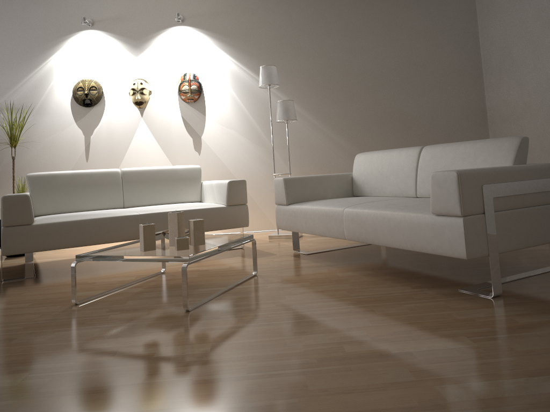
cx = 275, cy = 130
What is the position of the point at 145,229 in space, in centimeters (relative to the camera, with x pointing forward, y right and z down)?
(246, -68, 52)

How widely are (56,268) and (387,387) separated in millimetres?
2986

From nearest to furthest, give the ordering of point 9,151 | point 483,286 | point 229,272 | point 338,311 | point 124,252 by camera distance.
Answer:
point 338,311 < point 483,286 < point 124,252 < point 229,272 < point 9,151

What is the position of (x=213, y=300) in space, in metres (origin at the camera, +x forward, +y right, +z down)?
(2.35, -0.31, 0.85)

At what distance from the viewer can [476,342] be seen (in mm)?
1603

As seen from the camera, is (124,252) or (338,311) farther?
(124,252)

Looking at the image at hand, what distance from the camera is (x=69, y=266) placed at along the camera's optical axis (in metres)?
3.58

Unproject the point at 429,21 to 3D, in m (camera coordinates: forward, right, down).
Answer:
(5.33, 1.75, -1.24)

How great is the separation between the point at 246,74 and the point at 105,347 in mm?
3700

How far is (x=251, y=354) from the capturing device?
1616 millimetres

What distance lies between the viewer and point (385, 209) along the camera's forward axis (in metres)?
2.55

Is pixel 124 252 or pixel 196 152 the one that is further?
pixel 196 152

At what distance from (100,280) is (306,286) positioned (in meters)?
1.37

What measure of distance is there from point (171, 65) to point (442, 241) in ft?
12.2

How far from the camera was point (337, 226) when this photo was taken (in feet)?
9.48

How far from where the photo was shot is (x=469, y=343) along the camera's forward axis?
5.26 ft

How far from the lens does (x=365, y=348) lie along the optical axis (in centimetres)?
161

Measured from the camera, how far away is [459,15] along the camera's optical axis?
5353 millimetres

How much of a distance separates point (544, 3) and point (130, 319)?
164 inches

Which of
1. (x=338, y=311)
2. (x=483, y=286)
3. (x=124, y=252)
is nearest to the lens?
(x=338, y=311)

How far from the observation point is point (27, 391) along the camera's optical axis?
1436 mm

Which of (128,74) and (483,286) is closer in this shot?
(483,286)

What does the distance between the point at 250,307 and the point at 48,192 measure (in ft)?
7.67
